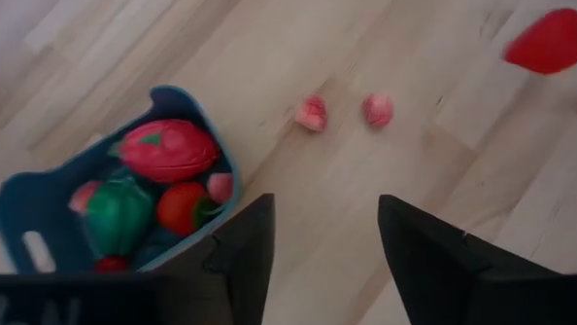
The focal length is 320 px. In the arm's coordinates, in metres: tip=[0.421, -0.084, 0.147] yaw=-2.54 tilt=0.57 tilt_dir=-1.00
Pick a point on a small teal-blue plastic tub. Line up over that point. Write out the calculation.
Small teal-blue plastic tub: pixel (31, 210)
Going straight down, the gripper lands at: (308, 221)
Offset right in the picture ≈ -0.202 m
Offset up in the picture ≈ 0.006 m
Picture right, in the arm's axes = (cos(yaw), sin(yaw)) = (cos(-2.54), sin(-2.54)) = (-0.824, -0.566)
Picture up, in the arm's axes = (-sin(yaw), cos(yaw)) = (0.566, -0.824)
Move = offset right × picture right + offset up × picture up = -0.202 × (-0.824, -0.566) + 0.006 × (0.566, -0.824) = (0.170, 0.109) m
New position = tip + move = (0.421, -0.084) + (0.170, 0.109) = (0.591, 0.025) m
Length of the move = √(0.170² + 0.109²) = 0.202 m
Lined up before the move (within 0.02 m)? 0.202 ≥ 0.02, so no
